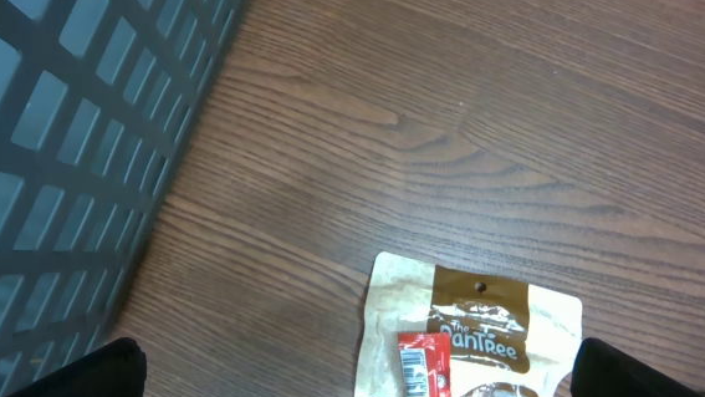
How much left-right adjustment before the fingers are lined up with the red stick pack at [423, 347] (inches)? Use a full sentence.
Measured sideways from the fingers, the position of the red stick pack is 1.8 in to the right.
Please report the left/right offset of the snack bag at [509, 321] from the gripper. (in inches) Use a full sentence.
The horizontal offset in the image from the tool tip to the snack bag at [509, 321] is 4.3 in to the right.
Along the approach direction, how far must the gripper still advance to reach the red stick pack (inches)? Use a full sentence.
The axial distance from the jaws to the red stick pack is 5.0 in.
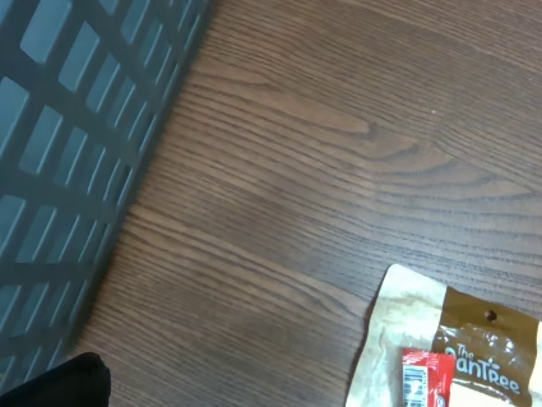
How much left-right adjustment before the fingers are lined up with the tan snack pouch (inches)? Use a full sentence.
Measured sideways from the fingers, the position of the tan snack pouch is 2.9 in to the right.
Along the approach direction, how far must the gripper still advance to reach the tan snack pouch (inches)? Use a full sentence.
The axial distance from the jaws to the tan snack pouch is 6.1 in.
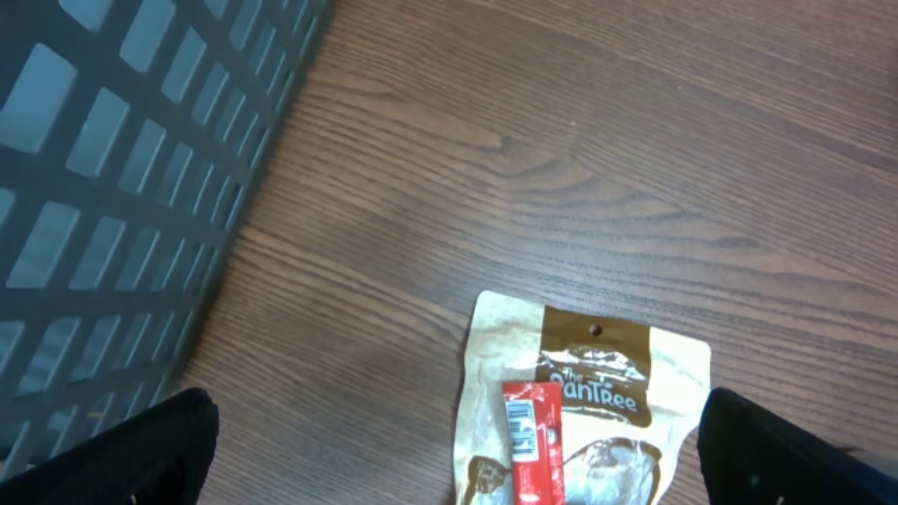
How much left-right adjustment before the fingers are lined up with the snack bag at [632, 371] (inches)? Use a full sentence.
Measured sideways from the fingers, the position of the snack bag at [632, 371] is 4.4 in to the right.
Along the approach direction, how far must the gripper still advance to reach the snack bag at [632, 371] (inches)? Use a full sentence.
The axial distance from the jaws to the snack bag at [632, 371] is 5.8 in.
